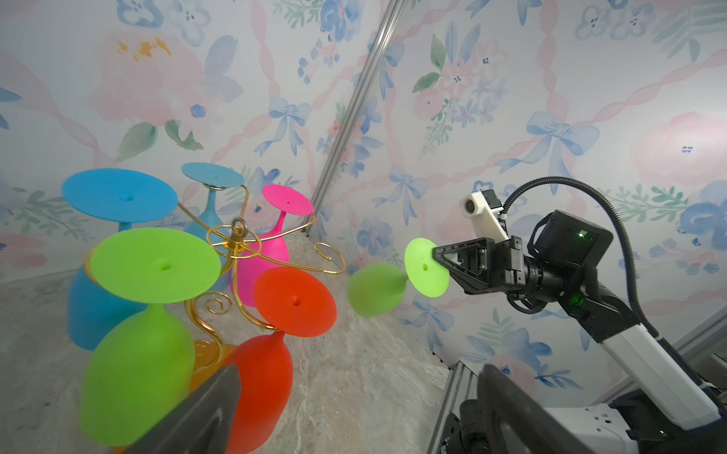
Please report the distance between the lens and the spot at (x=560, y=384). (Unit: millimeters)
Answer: 688 millimeters
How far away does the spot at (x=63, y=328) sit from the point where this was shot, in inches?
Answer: 16.5 inches
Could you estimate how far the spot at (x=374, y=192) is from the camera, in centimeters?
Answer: 90.5 centimeters
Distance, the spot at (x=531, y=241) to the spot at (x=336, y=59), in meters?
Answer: 0.671 meters
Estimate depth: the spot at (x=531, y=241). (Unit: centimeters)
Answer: 39.7 centimeters
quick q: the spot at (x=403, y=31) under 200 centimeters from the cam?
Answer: yes
